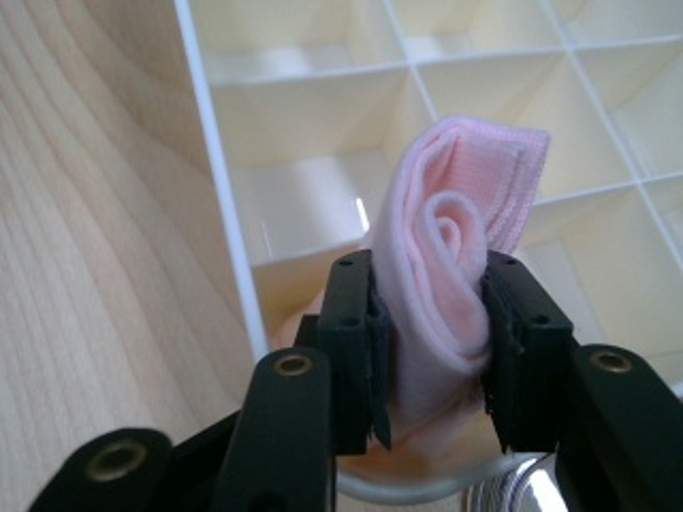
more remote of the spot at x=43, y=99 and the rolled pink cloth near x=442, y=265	spot at x=43, y=99
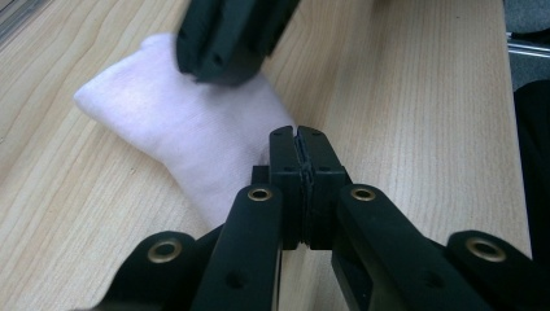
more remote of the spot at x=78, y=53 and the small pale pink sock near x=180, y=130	spot at x=78, y=53
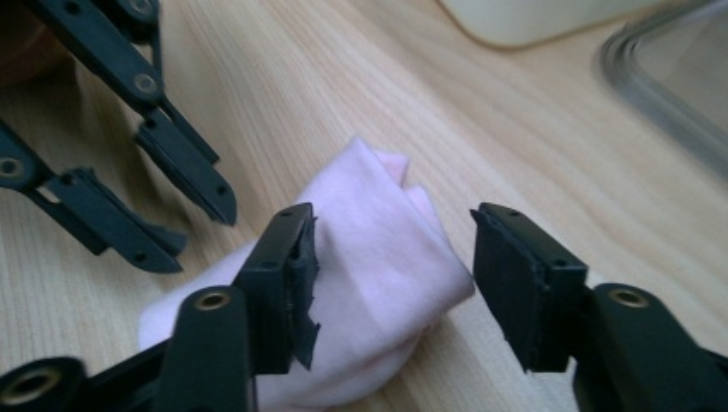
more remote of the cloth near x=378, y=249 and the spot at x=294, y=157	spot at x=294, y=157
